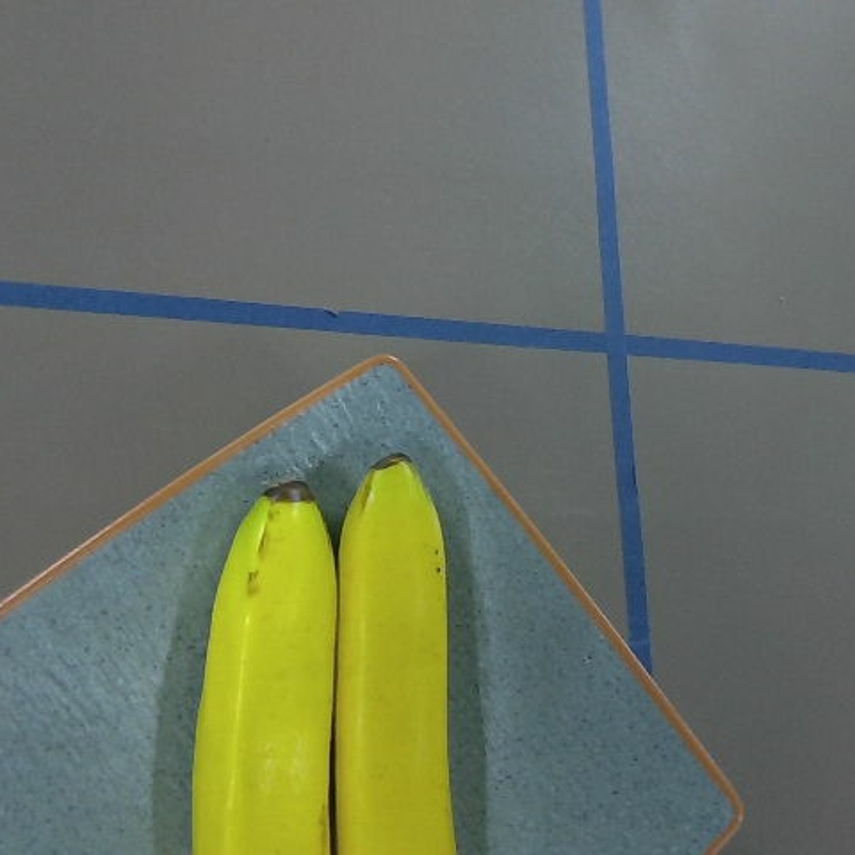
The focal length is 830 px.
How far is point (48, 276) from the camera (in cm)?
33.2
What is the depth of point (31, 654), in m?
0.25
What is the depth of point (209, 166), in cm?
36.1
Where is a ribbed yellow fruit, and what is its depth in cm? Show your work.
Pixel: (262, 757)
Endpoints: (205, 666), (331, 670)
Apparent size = √((331 - 205)² + (670 - 666)²) = 126 px
True size ≈ 3.8 cm
Depth = focal length · true size / apparent size = 830 · 3.8 / 126 = 25.0 cm
